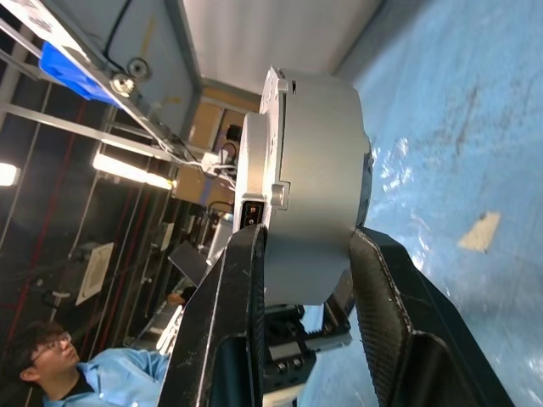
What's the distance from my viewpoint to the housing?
9.4 centimeters
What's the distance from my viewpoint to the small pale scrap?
20.3 centimeters
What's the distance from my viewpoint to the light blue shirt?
111.3 centimeters
